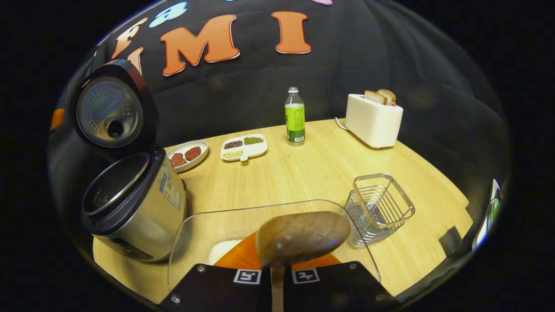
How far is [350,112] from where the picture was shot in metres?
0.51

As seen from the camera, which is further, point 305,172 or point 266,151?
point 266,151

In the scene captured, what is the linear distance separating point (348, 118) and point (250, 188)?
0.45 meters

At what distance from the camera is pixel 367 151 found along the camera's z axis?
42.3cm

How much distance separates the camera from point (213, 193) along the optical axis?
334mm

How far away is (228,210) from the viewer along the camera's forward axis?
28.8 centimetres

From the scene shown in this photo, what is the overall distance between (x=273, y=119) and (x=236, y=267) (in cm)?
66.1

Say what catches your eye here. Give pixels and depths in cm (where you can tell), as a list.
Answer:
- green bottle (295, 117): 43.2 cm
- wire chopstick holder (380, 207)
- wooden spoon (302, 237)
- clear rice container (216, 224)
- small plate (187, 155): 48.6 cm
- white toaster (374, 118): 37.3 cm

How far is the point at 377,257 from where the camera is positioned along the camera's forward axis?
15.4cm

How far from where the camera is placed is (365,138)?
1.425 ft

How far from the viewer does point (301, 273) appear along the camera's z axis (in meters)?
0.06

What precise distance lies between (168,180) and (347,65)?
81.9 cm

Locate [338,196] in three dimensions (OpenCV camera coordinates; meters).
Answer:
(0.126, 0.094, 0.288)

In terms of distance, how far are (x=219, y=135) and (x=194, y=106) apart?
0.19 m

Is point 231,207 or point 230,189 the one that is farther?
point 230,189

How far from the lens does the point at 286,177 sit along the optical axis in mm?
365

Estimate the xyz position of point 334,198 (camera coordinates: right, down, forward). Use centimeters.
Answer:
(11.6, 9.6, 28.6)

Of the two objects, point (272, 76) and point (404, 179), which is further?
point (272, 76)
